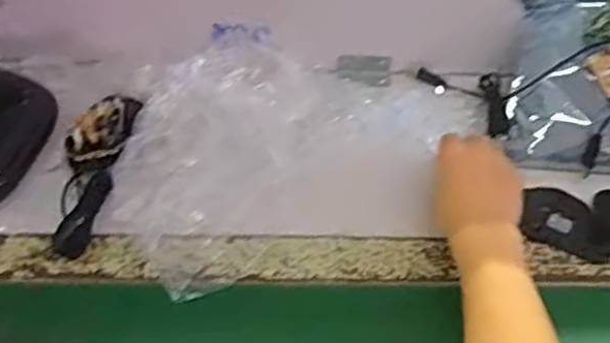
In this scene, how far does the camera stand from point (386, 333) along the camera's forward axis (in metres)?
0.610

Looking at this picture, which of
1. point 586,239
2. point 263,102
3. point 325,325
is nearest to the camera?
point 325,325

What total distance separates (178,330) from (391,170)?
0.872 ft

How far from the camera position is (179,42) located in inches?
32.43

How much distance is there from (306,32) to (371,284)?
0.320 metres

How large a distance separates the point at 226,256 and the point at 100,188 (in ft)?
0.466

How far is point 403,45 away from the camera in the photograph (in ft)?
2.848

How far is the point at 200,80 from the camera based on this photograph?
77.0cm

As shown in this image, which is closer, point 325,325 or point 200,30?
point 325,325

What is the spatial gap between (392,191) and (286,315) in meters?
0.179

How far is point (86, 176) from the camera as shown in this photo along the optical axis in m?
0.713

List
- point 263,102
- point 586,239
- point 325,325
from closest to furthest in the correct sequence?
1. point 325,325
2. point 586,239
3. point 263,102

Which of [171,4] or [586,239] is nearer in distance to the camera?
[586,239]

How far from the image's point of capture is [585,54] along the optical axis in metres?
0.722

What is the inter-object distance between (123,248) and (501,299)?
343mm

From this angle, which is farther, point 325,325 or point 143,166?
point 143,166

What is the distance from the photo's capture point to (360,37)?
85.0cm

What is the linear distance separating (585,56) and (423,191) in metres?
0.209

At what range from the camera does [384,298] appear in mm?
638

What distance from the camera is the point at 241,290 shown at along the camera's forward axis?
2.113ft

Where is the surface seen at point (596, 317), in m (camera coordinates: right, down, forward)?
(0.252, 0.127, 0.629)

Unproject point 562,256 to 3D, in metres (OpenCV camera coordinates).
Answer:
(0.237, 0.078, 0.670)

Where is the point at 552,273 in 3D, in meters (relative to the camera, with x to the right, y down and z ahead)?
(0.224, 0.092, 0.660)
